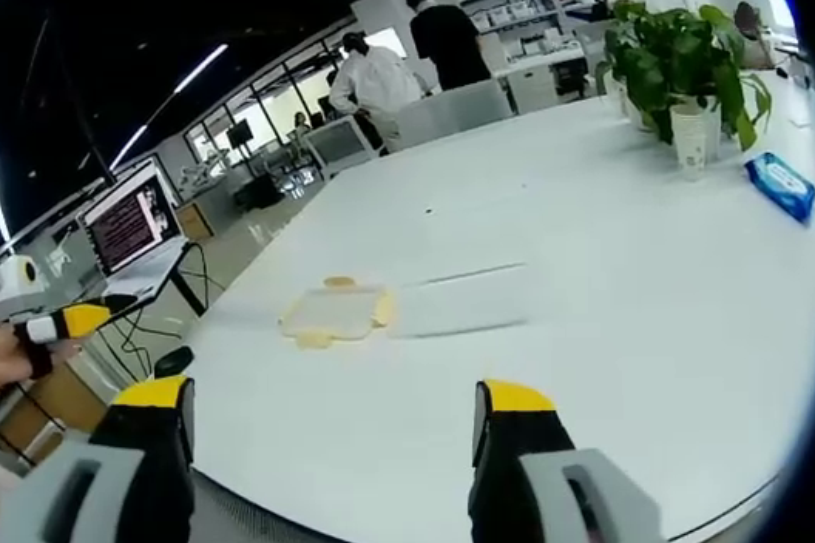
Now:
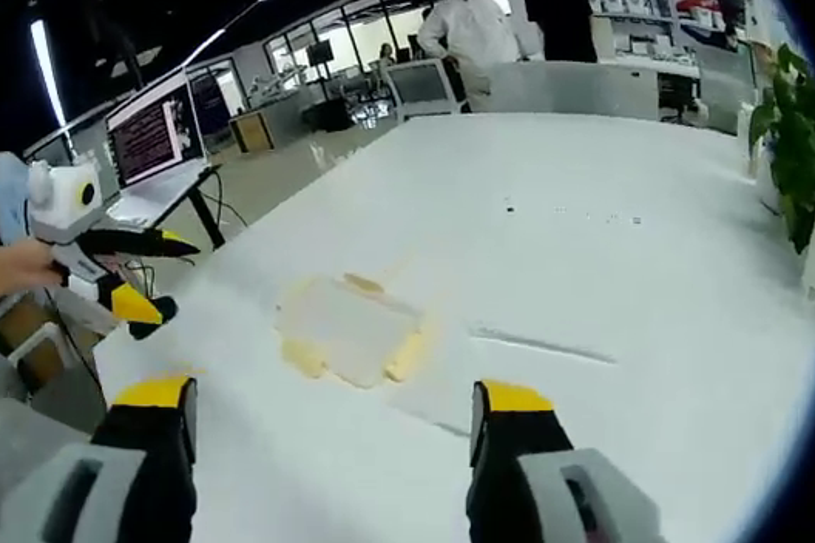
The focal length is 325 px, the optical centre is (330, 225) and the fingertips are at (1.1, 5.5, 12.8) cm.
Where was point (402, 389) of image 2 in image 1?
[387, 329]
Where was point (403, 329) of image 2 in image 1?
[375, 298]
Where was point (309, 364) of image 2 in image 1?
[319, 342]
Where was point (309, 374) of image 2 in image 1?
[321, 347]
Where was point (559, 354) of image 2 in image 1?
[485, 275]
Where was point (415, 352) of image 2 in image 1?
[387, 305]
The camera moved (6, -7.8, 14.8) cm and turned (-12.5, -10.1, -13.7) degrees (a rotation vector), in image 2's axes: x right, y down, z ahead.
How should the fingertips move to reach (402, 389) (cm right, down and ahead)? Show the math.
In image 1: (387, 329)
Lens distortion: too large to triangulate
Depth by eye ~ 26.1 cm
Right of the camera ~ 6.5 cm
Down from the camera ~ 14.7 cm
Offset = (right, down, depth) - fingertips = (6.5, 14.7, 26.1) - (1.1, 5.5, 12.8) = (5.4, 9.2, 13.3) cm
Between the fingers? no
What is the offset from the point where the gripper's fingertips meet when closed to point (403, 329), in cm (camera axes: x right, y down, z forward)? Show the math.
In image 1: (375, 298)
Lens distortion: small
With the camera's turn undone = (375, 298) rotated by (12.5, 10.1, 13.7) degrees = (422, 243)
Disparity in y = 243 - 329 = -86 px
Pixels from centre = 243 - 225 = 18 px
Depth = (focal length * move down - pixels from centre * move ahead) / disparity = (325 * (-7.8) - 18 * 14.8) / (-86) = (-2535 - 266.4) / (-86) = -2801.4 / (-86) = 32.6 cm
Right of the camera ~ 7.8 cm
Down from the camera ~ 11.0 cm
Offset = (right, down, depth) - fingertips = (7.8, 11.0, 32.6) - (1.1, 5.5, 12.8) = (6.7, 5.5, 19.8) cm
Between the fingers? no
